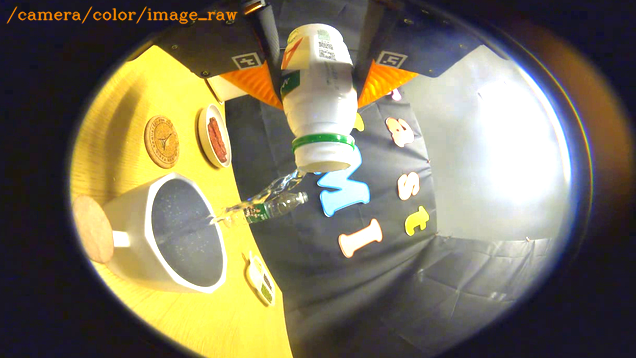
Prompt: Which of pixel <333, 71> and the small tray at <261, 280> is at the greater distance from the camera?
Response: small tray at <261, 280>

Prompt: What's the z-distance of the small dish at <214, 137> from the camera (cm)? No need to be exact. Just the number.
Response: 37

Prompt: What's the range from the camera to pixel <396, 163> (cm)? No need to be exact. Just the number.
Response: 100

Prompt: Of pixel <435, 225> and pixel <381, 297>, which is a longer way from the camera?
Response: pixel <435, 225>

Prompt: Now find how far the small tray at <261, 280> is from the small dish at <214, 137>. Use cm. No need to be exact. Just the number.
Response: 46

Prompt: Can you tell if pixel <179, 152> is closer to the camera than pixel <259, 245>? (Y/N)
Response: Y.

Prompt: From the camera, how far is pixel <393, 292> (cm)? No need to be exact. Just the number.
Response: 62

